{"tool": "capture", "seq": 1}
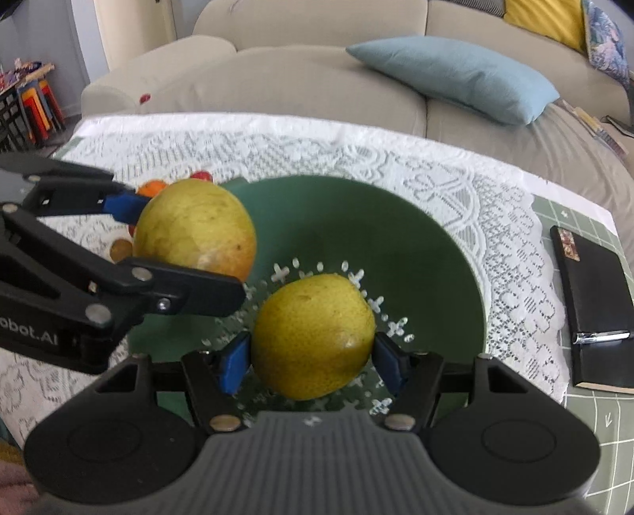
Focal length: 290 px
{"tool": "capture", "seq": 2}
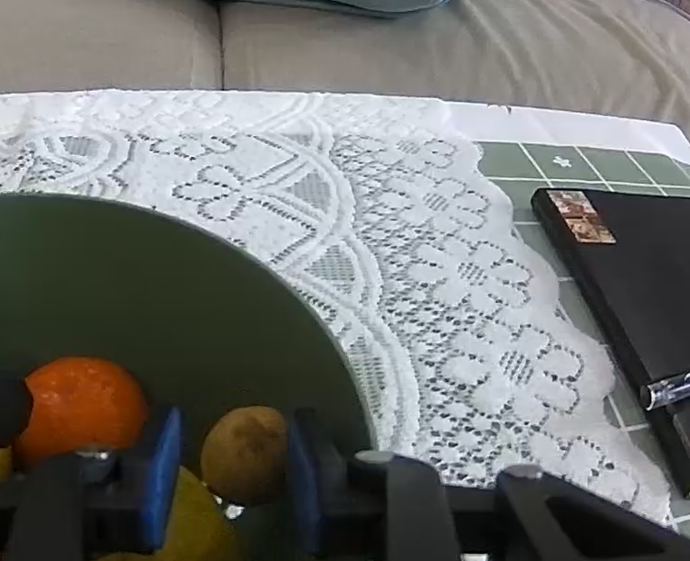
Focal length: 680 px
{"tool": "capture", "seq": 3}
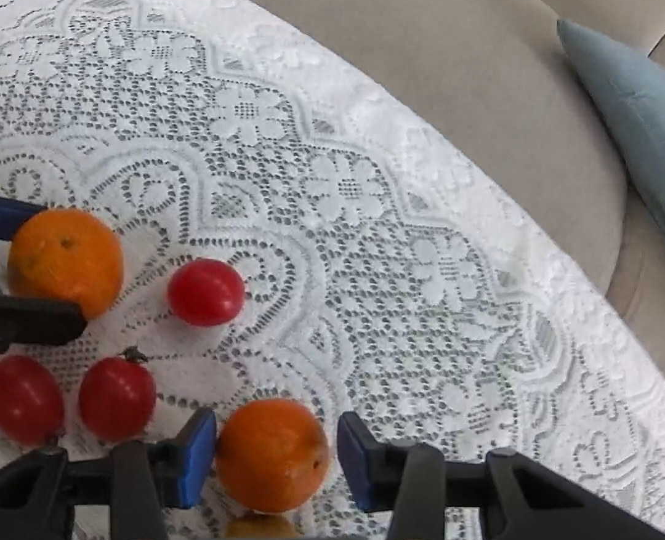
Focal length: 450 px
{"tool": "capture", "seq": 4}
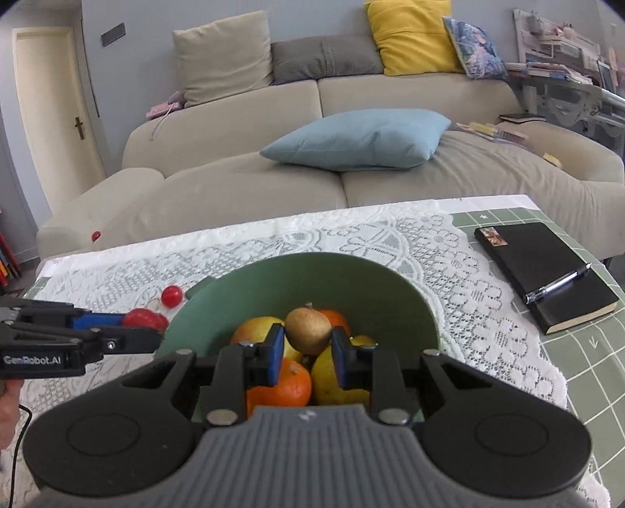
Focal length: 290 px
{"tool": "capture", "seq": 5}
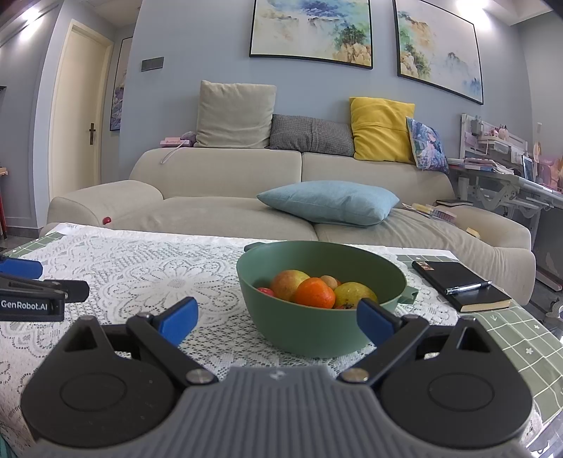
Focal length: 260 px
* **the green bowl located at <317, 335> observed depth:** 23 cm.
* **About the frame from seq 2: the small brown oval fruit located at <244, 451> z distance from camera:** 14 cm.
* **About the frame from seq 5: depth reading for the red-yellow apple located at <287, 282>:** 32 cm.
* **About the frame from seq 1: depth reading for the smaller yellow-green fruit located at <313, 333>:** 12 cm.
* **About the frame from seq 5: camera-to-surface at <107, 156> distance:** 250 cm.
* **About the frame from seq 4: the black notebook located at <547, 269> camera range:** 28 cm.
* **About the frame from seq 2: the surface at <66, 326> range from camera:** 22 cm.
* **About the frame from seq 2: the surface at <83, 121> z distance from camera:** 42 cm.
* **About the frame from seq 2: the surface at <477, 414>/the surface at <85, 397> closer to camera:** The surface at <85, 397>.
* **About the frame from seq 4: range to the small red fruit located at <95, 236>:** 73 cm.
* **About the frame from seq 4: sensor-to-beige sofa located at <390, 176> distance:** 63 cm.
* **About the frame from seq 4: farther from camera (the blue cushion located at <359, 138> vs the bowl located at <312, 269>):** The blue cushion.
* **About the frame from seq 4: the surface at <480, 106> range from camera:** 103 cm.
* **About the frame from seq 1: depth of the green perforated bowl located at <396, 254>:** 21 cm.
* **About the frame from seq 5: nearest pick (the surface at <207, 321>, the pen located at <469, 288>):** The surface at <207, 321>.
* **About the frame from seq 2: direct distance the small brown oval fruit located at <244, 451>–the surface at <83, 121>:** 34 cm.
